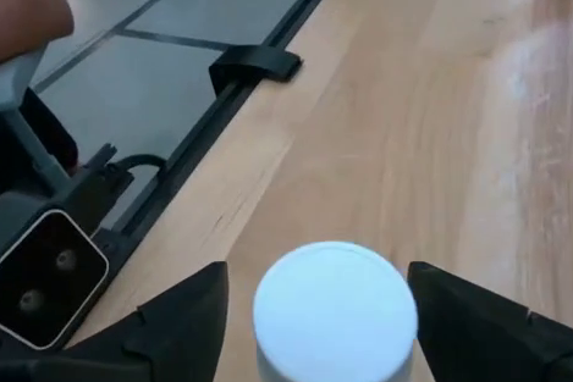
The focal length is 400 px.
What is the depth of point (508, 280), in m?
0.159
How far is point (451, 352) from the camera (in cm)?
8.1
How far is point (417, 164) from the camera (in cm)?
20.4
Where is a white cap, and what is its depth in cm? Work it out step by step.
Position in the image: (334, 300)
Edge pixels: (253, 318), (416, 318)
Size in the image = 416 - 253 = 163 px
True size ~ 3.4 cm
Distance from the camera = focal length * true size / size in the image = 400 * 3.4 / 163 = 8.3 cm
